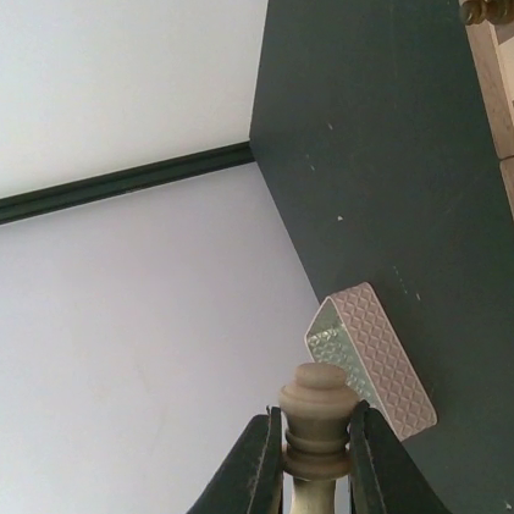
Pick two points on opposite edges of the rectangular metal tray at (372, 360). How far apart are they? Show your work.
True size ≈ 16.6 cm
Edge pixels: (329, 295), (401, 438)
Size in the image = √((401 - 329)² + (438 - 295)²) = 160 px
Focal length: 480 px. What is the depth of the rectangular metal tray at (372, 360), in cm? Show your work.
Depth = focal length · true size / size in the image = 480 · 16.6 / 160 = 49.8 cm
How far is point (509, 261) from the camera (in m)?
0.328
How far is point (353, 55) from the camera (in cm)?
43.2
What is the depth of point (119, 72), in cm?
62.7
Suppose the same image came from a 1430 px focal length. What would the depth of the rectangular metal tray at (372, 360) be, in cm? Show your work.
Depth = focal length · true size / size in the image = 1430 · 16.6 / 160 = 148.4 cm
